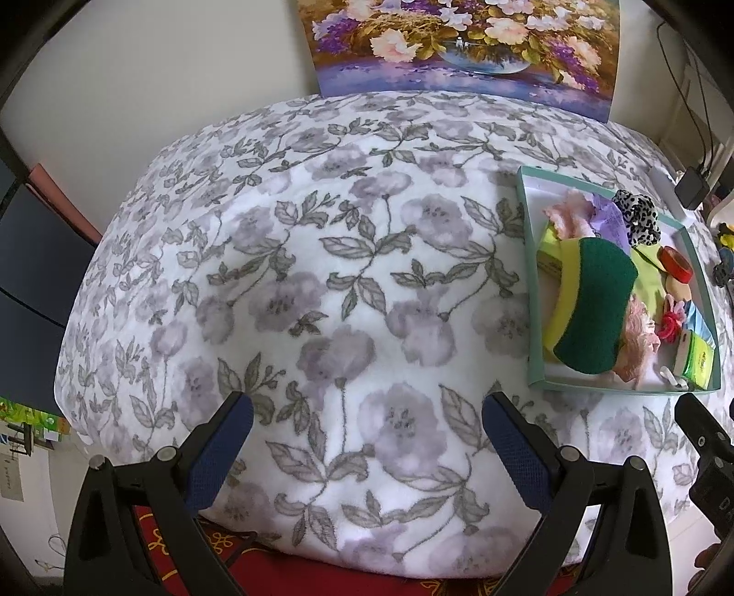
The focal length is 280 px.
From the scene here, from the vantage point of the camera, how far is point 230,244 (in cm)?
29.9

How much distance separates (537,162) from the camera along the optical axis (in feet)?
0.916

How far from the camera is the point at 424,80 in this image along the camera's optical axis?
369mm

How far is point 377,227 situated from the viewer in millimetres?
271

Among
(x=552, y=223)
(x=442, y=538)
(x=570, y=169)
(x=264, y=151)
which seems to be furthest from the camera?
(x=264, y=151)

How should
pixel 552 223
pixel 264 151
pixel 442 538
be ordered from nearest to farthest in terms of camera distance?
pixel 442 538
pixel 552 223
pixel 264 151

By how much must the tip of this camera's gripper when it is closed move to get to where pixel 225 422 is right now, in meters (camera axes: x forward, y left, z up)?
(-0.048, 0.048, -0.002)

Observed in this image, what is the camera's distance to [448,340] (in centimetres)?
21.7

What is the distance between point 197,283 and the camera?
0.940ft

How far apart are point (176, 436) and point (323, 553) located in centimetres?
18.1

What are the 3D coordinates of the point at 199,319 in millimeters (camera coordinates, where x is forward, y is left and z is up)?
(266, 179, -5)

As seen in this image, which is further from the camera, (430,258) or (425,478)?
(430,258)

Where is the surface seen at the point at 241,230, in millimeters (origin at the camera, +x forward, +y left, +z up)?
(304, 150, 101)

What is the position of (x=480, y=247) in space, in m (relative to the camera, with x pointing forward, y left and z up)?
(0.244, -0.107, 0.063)

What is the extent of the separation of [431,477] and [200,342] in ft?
0.818

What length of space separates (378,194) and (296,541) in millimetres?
346

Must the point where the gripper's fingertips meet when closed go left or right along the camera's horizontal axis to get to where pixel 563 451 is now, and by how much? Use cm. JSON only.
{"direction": "right", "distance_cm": 6.0}

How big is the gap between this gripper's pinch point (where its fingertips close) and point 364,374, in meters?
0.088

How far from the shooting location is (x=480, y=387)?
199 millimetres

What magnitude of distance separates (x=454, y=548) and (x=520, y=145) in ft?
1.509

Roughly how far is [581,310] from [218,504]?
1.093 feet

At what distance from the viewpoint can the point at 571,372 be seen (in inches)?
7.25

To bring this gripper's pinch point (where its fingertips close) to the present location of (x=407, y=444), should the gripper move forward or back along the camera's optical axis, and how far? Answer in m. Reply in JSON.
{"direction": "forward", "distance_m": 0.061}

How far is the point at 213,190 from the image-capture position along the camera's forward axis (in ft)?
1.171

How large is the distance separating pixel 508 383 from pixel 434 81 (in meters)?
0.504

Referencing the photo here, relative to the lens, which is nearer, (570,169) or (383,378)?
(383,378)
